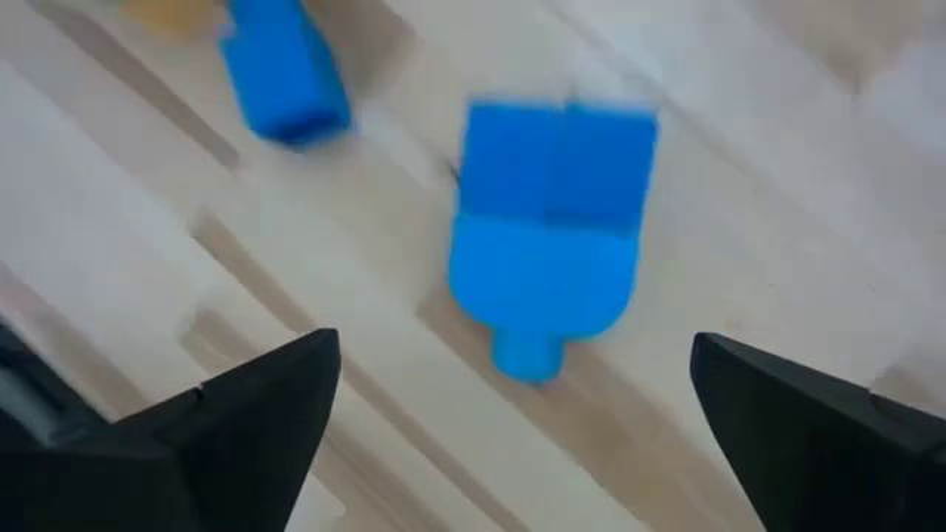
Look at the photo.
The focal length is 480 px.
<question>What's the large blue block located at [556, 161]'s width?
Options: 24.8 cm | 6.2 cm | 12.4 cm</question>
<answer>6.2 cm</answer>
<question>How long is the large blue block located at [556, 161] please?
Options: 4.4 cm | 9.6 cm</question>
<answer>9.6 cm</answer>
